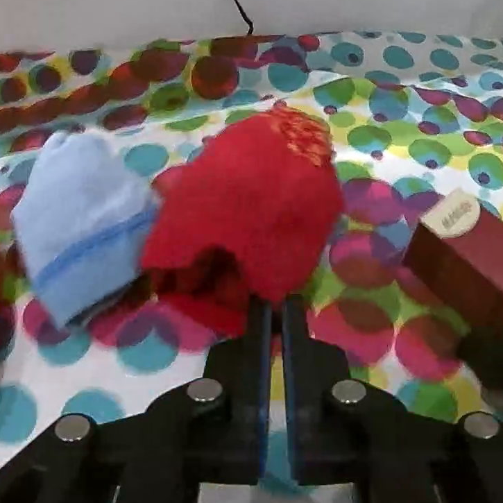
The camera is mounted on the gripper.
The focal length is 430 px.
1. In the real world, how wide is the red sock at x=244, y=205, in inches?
about 2.3 inches
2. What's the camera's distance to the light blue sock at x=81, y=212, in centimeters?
about 13.8 centimeters
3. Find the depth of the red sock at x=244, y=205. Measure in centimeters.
about 13.4 centimeters
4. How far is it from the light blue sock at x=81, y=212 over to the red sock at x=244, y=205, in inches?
about 2.3 inches
